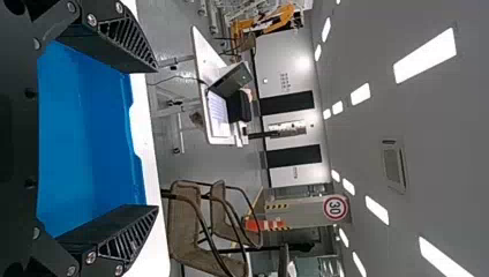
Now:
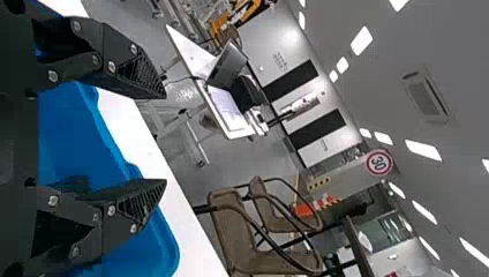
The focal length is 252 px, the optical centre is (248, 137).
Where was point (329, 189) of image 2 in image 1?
[283, 215]
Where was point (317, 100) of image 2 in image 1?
[304, 130]
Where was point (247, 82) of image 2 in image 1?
[244, 98]
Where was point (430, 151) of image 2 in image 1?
[382, 213]
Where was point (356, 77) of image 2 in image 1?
[345, 124]
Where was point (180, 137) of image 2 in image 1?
[167, 121]
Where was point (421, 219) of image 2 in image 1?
[354, 272]
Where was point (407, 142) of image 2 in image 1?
[367, 198]
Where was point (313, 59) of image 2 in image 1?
[314, 91]
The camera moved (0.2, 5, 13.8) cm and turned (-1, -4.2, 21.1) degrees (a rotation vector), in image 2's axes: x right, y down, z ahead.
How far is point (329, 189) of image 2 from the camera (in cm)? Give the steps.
In image 1: (283, 215)
Lens distortion: small
With the camera's turn undone = (283, 215) rotated by (1, 4.2, -21.1) degrees = (327, 190)
Disparity in x = 327 - 329 = -2 px, too small to triangulate
Depth ≈ 772.0 cm
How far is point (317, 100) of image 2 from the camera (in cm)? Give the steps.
In image 1: (304, 130)
Lens distortion: small
With the camera's turn undone = (304, 130) rotated by (1, 4.2, -21.1) degrees = (316, 102)
Disparity in y = 102 - 100 = 2 px, too small to triangulate
Depth ≈ 892.0 cm
